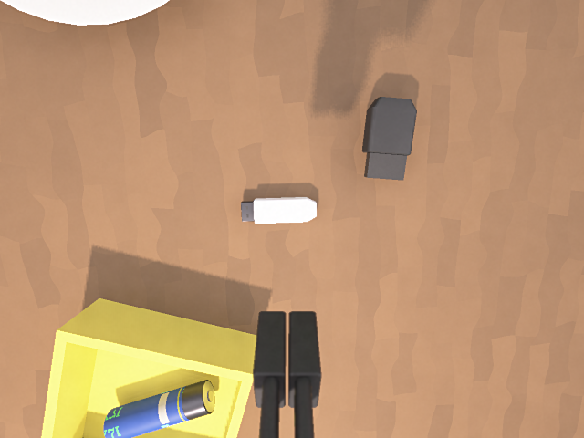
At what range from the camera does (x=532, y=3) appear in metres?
0.175

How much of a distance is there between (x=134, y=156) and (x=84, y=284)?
3.69 inches

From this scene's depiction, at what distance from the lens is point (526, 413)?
23.1 centimetres

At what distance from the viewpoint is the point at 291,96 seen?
18.2 cm

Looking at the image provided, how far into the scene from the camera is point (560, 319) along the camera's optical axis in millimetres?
216

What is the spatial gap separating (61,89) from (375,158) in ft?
0.622

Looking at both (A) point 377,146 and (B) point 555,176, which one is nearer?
(A) point 377,146

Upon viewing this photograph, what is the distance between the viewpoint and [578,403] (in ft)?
0.755

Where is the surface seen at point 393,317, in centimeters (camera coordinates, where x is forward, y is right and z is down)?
(21.3, 7.2, 6.9)

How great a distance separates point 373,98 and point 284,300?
0.469 feet

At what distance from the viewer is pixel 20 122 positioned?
0.182 metres

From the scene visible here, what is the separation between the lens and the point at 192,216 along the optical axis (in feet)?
0.641

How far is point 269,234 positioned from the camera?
0.653 feet

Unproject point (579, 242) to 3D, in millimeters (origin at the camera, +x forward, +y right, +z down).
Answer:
(205, 195, 16)

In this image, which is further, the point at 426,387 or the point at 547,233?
the point at 426,387

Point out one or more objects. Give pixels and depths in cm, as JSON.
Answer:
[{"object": "plug", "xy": [278, 210], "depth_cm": 18.6}, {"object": "tray", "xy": [133, 380], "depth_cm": 21.4}, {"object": "battery", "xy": [161, 411], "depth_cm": 19.8}]

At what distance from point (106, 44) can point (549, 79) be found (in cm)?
26.5

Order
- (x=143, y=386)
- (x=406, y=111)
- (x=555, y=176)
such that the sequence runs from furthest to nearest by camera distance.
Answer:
(x=143, y=386)
(x=555, y=176)
(x=406, y=111)
